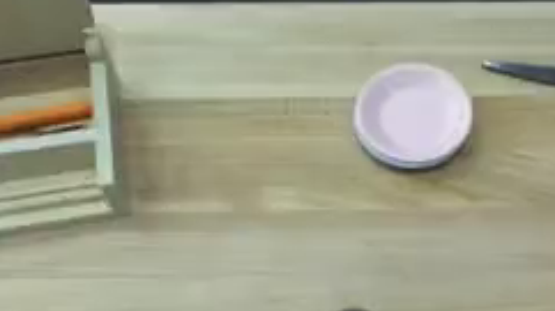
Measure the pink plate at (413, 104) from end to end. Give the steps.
Physical size ≈ 7.9 cm
Endpoints: (355, 117), (470, 117)
Size in pixels = 470 - 355 = 115 px
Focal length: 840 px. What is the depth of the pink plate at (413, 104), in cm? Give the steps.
Distance = focal length · physical size / size in pixels = 840 · 7.9 / 115 = 57.7 cm
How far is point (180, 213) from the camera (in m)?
0.557
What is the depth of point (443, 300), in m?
0.531
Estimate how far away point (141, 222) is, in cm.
55.3
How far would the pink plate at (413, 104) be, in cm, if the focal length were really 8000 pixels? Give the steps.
Distance = focal length · physical size / size in pixels = 8000 · 7.9 / 115 = 549.6 cm
